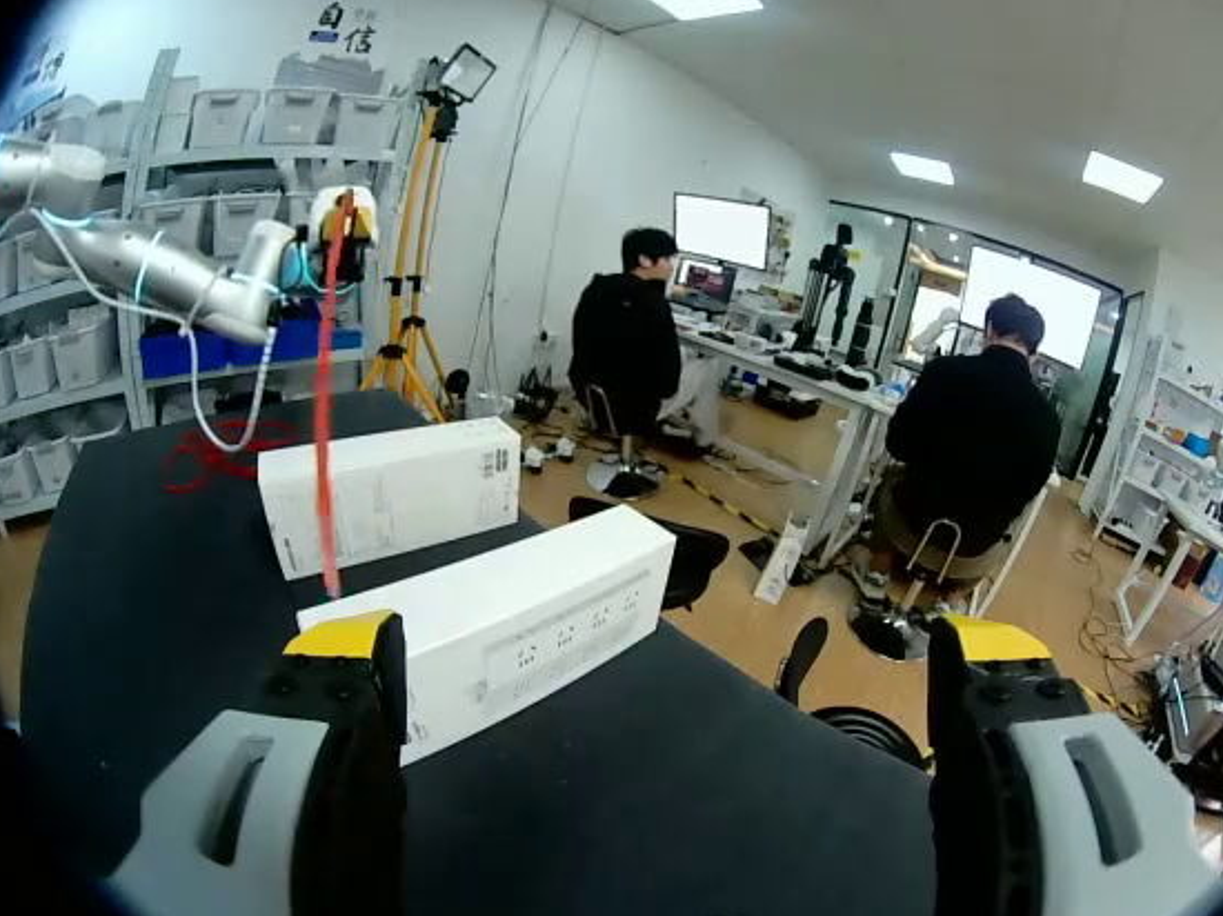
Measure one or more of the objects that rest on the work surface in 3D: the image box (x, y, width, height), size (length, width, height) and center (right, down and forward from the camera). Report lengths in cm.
1. white rectangular box: [298, 507, 376, 258], [27.4, 9.8, 11.0], [-8.2, 13.1, 31.0] cm

